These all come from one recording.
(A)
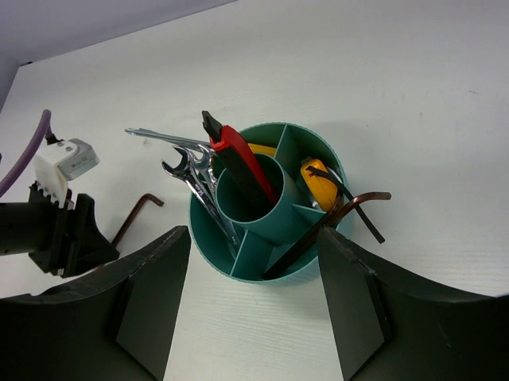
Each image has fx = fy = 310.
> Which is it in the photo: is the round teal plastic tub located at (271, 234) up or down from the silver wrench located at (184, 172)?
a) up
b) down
b) down
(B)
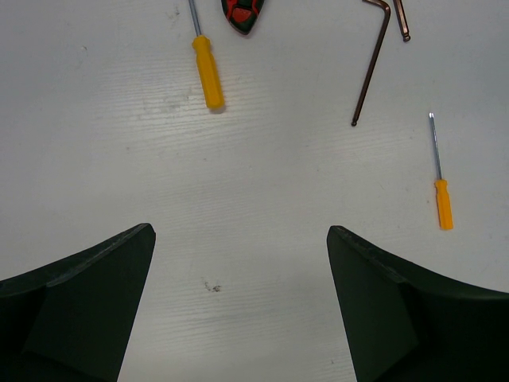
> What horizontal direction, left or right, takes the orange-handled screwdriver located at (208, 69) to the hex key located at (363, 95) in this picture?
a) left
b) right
b) right
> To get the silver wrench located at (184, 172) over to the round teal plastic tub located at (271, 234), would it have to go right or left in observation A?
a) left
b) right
b) right
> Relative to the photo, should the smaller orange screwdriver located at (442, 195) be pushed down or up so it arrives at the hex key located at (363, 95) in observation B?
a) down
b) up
b) up
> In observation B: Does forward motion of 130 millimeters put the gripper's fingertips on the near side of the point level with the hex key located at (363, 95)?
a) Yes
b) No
a) Yes
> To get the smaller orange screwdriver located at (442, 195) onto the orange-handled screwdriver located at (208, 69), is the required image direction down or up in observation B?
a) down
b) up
b) up
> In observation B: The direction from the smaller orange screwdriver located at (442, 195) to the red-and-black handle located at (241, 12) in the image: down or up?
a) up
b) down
a) up
